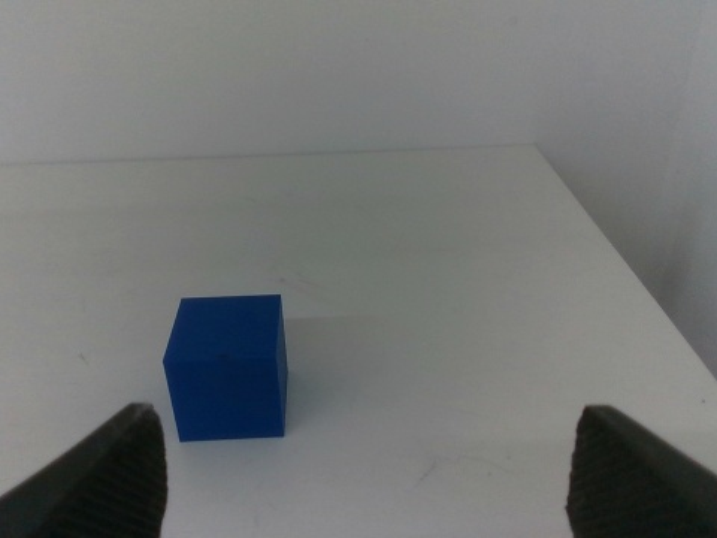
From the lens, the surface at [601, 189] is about 67.3cm away.
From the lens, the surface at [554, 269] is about 45.2cm away.
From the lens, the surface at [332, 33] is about 58.1cm away.
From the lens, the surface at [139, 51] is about 57.6cm away.
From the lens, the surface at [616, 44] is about 60.4cm away.
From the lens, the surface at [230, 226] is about 50.9cm away.
